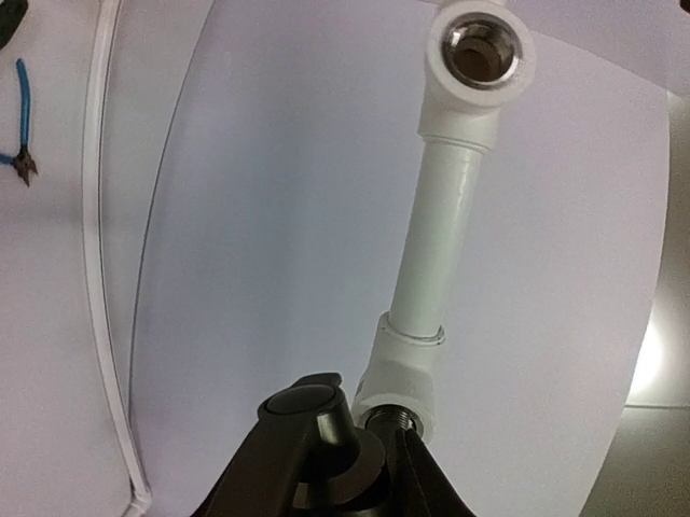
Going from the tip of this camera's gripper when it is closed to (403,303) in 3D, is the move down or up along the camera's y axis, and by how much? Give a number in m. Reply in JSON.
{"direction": "up", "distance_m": 0.033}

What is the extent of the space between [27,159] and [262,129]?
14.03 inches

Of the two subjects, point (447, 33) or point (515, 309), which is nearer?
point (447, 33)

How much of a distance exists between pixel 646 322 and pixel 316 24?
808mm

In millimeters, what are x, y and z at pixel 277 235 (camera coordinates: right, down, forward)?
(-91, -36, 558)

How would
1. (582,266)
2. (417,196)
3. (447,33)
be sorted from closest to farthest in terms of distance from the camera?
1. (447,33)
2. (417,196)
3. (582,266)

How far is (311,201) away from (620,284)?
55.9cm

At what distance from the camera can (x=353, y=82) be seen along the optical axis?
54.3 centimetres

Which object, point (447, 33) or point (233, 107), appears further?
point (233, 107)

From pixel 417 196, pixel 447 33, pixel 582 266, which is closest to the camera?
pixel 447 33

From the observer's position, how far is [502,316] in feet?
1.772

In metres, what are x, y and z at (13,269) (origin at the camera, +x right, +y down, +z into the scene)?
(-0.342, 0.011, 0.287)

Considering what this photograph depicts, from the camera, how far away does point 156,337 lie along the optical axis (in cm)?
57.8

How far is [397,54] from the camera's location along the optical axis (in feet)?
1.760

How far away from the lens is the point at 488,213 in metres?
0.536

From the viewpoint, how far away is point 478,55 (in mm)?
102

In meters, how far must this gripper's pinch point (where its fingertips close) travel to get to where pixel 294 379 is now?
0.494

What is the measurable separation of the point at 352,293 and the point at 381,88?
32.4 cm

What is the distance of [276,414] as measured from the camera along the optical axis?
0.241ft

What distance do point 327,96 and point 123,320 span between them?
482mm

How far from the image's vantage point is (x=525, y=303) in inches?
21.15

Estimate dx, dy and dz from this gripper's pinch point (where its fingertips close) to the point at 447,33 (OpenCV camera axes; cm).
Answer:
(3.6, -12.4, 0.7)

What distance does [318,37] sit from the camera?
54.4cm

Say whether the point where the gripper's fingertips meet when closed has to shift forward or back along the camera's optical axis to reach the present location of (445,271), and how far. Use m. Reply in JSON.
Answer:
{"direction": "forward", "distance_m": 0.055}

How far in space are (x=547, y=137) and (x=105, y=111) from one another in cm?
65.9

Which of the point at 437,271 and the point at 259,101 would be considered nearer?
the point at 437,271

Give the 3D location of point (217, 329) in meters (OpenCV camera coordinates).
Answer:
(-0.193, 0.112, 0.569)
